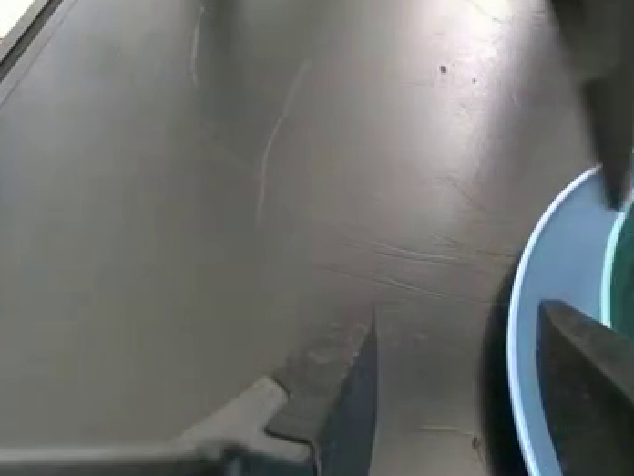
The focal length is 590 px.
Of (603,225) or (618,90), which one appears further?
(603,225)

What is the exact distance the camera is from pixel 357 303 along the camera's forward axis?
23.6 centimetres

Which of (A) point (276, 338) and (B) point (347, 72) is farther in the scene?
(B) point (347, 72)

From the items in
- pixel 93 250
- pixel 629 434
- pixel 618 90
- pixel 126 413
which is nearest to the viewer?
pixel 629 434

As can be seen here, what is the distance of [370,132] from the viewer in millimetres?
292

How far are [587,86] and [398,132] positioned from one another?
0.496 feet

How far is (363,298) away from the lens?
0.779 ft

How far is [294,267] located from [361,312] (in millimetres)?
34

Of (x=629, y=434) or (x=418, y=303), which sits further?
(x=418, y=303)

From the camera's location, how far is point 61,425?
0.207 meters

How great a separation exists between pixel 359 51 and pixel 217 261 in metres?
0.153

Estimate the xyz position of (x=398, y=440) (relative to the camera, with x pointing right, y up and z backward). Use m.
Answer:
(0.029, -0.071, -0.205)

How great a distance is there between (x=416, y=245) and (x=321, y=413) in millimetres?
194

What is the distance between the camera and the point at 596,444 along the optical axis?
0.248ft

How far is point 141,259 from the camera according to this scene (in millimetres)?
245

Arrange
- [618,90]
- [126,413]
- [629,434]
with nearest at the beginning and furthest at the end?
[629,434], [618,90], [126,413]

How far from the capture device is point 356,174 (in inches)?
10.85

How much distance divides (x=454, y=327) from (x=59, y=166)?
7.15 inches

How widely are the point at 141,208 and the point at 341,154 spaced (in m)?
0.092

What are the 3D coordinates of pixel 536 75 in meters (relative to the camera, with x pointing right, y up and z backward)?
(0.126, 0.093, -0.325)

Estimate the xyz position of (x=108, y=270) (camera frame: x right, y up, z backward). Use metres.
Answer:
(-0.079, -0.013, -0.241)

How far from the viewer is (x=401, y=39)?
0.338 meters

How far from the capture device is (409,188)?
10.70 inches
